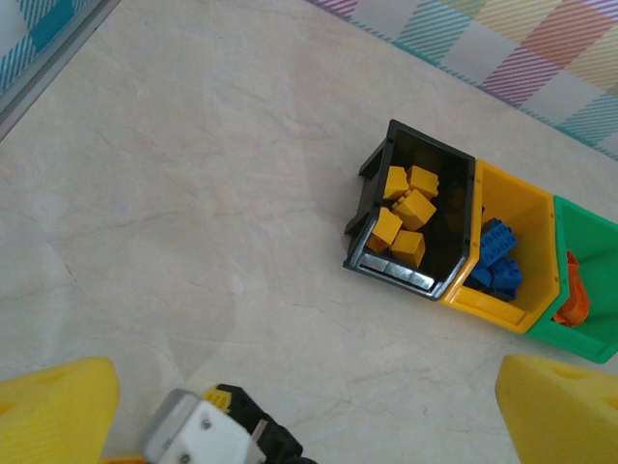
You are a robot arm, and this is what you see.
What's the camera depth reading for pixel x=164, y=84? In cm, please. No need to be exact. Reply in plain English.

Around 47 cm.

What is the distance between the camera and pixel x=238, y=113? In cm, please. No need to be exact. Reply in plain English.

Depth: 48 cm.

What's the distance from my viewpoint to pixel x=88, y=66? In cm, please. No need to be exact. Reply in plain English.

About 45 cm from the camera.

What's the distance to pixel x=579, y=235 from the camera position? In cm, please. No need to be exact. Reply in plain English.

52 cm from the camera.

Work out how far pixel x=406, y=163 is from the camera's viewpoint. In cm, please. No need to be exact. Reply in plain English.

Somewhere near 49 cm.

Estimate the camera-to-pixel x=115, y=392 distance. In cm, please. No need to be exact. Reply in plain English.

That's 9 cm.

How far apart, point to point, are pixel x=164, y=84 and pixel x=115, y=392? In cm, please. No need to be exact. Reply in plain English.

Straight line: 45 cm.

